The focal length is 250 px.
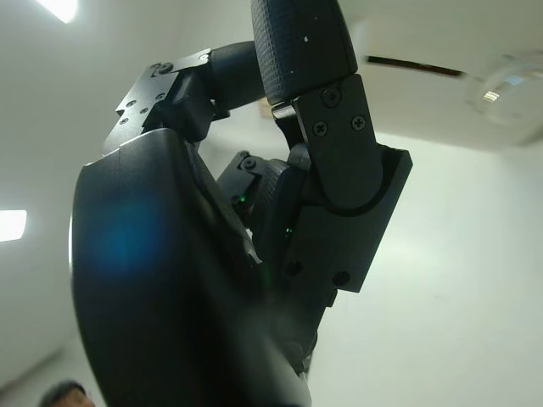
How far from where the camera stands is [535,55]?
0.116 meters

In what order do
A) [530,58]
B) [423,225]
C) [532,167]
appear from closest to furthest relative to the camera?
[530,58] < [532,167] < [423,225]

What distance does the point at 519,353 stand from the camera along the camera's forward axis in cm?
14.5

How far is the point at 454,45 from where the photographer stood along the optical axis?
12.4cm

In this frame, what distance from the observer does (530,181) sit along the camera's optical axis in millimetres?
164

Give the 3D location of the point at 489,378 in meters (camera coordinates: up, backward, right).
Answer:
(-0.122, -0.161, 0.150)

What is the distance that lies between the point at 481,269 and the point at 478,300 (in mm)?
24

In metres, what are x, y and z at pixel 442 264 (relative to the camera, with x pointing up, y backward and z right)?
(-0.064, -0.237, 0.167)

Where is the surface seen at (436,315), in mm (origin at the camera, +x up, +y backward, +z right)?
(-109, -230, 157)

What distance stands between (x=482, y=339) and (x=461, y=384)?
4.1cm

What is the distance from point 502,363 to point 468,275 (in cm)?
6.4

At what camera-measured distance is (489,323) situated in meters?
0.172

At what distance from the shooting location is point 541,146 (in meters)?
0.161

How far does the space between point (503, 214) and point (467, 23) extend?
139 mm

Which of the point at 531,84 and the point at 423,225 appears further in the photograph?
the point at 423,225

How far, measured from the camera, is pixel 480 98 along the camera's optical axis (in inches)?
5.39

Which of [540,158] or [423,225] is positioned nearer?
[540,158]

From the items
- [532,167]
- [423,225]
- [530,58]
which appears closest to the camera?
[530,58]

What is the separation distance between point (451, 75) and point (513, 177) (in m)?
0.101

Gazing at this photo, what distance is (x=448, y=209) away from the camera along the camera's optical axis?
24.4 centimetres

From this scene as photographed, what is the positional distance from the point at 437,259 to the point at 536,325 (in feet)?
0.352

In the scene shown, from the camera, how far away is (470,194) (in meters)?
0.219

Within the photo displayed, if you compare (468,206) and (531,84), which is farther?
(468,206)
